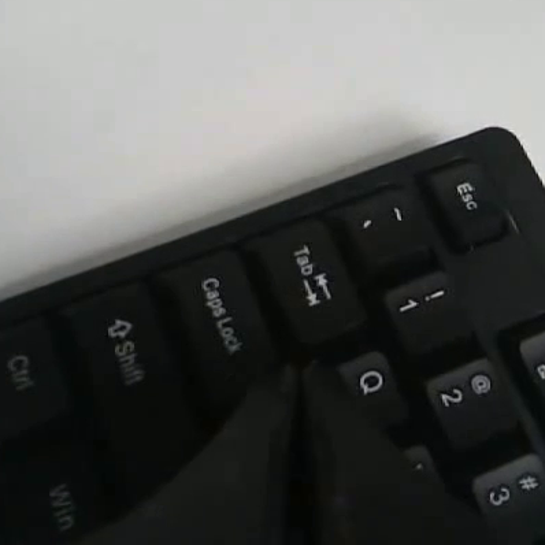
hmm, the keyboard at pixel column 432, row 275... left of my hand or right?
right
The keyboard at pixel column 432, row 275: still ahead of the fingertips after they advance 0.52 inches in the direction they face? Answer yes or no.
yes
